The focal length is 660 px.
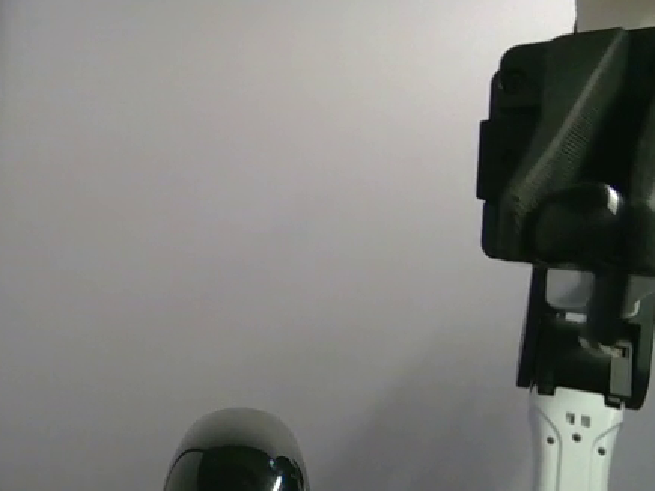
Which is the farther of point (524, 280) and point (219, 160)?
point (219, 160)

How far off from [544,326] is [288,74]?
0.438 m

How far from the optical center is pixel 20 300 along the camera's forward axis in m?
0.856

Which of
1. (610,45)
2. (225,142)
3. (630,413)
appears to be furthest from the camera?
(225,142)

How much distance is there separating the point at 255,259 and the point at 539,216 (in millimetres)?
697

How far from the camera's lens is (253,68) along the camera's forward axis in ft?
2.676

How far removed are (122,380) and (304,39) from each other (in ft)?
1.619

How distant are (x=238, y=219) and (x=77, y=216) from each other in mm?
226

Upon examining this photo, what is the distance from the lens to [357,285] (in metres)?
0.796

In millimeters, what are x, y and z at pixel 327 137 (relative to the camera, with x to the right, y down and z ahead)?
(-2, -131, 802)

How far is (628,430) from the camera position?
75.4cm

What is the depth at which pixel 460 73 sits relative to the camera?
78.1 centimetres

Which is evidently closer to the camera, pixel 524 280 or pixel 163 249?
pixel 524 280

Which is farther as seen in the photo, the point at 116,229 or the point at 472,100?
the point at 116,229

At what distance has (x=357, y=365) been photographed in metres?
0.794

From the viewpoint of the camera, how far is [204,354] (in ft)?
2.691

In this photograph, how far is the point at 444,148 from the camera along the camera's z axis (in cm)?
78.2

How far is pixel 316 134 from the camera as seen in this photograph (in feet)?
2.638

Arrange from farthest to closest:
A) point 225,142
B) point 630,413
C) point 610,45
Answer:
point 225,142, point 630,413, point 610,45

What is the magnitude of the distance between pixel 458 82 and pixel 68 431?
66.5cm

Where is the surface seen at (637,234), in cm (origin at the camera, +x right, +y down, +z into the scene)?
(5.2, -0.2, 11.9)

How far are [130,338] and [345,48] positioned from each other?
1.498 feet

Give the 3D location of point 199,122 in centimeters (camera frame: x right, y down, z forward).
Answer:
(-16.5, -15.8, 82.4)
